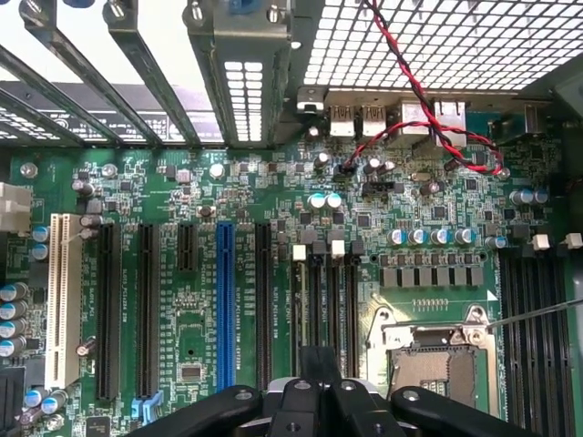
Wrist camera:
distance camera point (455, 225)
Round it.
21cm
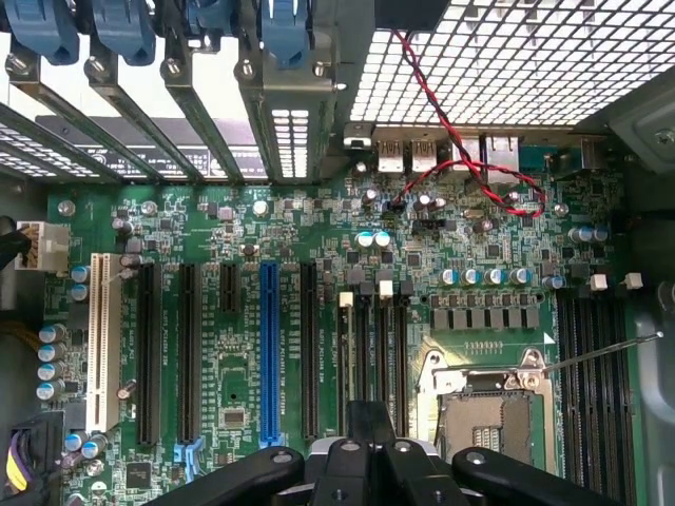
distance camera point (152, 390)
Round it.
21cm
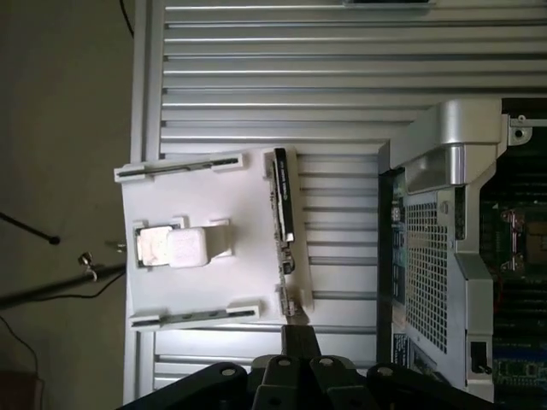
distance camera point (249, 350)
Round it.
39cm
